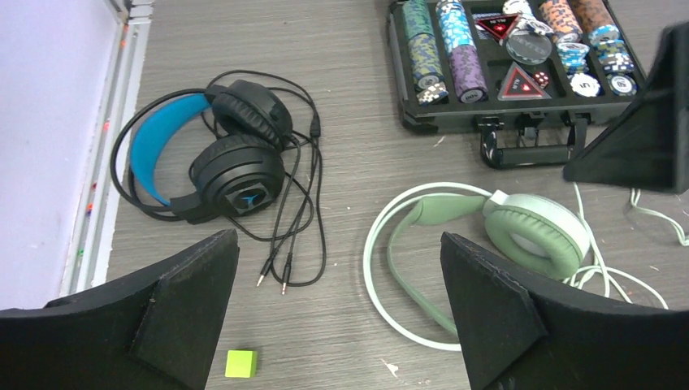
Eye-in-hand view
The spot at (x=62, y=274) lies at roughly 0.45m from the camera.
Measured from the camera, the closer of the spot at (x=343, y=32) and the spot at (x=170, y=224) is the spot at (x=170, y=224).
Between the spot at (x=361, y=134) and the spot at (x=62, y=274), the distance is 0.43m.
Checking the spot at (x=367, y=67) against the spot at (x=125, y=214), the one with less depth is the spot at (x=125, y=214).
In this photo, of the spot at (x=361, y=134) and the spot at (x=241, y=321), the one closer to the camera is the spot at (x=241, y=321).
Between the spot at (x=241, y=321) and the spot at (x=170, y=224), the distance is 0.15m.
